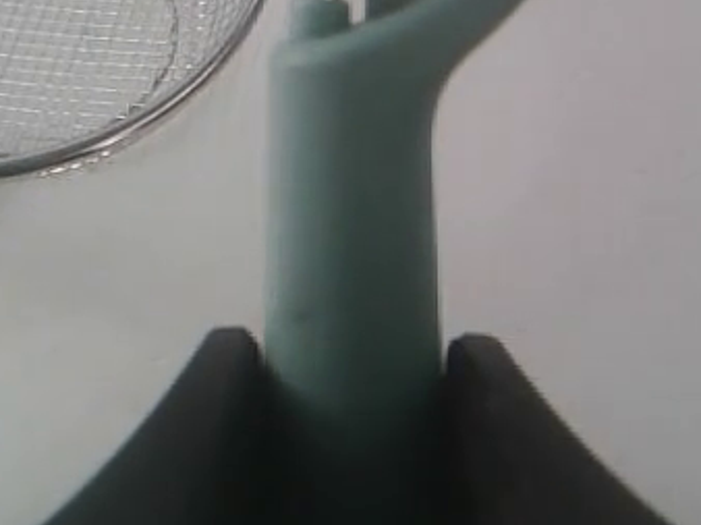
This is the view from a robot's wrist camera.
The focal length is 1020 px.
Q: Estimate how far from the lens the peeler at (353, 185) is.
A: about 0.11 meters
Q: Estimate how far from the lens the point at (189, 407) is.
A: about 0.10 meters
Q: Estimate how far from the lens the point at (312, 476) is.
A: about 0.10 meters
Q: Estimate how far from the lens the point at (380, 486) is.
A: about 0.10 meters
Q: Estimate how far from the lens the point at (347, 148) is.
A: about 0.11 meters
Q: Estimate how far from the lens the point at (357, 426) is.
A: about 0.10 meters
